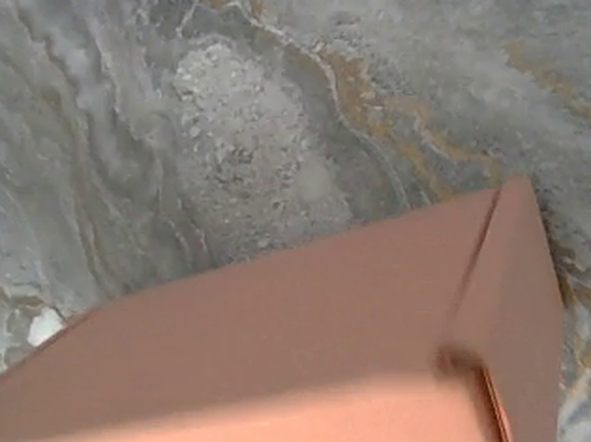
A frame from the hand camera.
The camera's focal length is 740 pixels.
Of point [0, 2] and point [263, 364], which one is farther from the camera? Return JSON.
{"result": "point [0, 2]"}

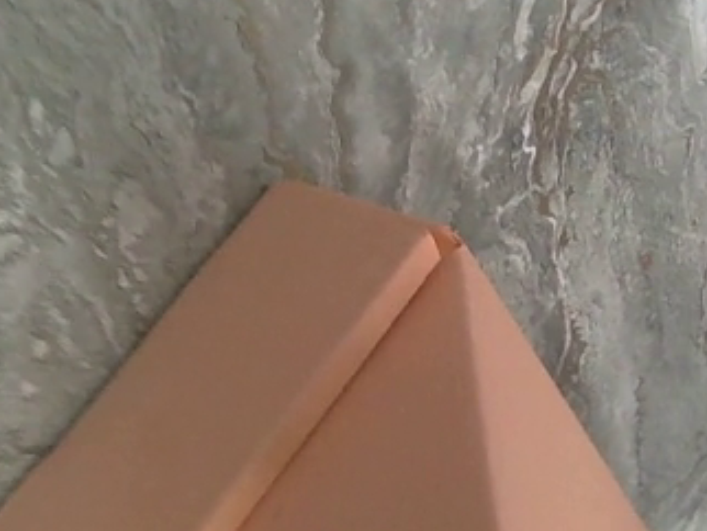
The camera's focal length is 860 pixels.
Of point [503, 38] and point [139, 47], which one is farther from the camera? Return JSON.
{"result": "point [503, 38]"}

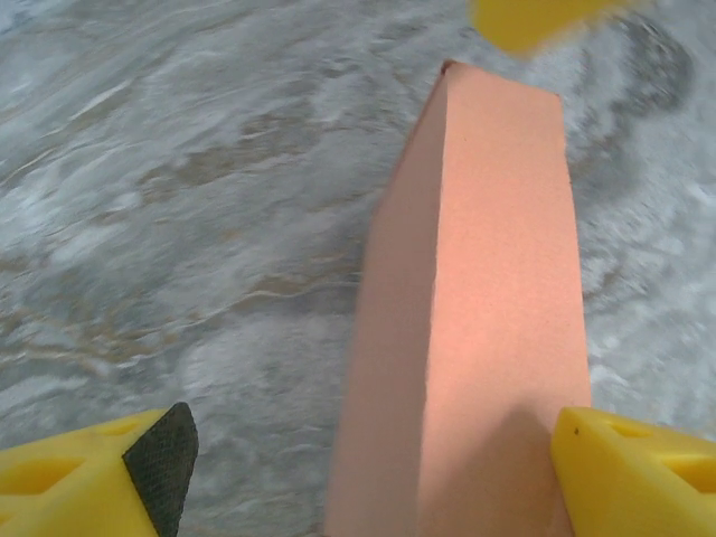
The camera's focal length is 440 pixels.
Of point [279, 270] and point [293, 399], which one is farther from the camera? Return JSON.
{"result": "point [279, 270]"}

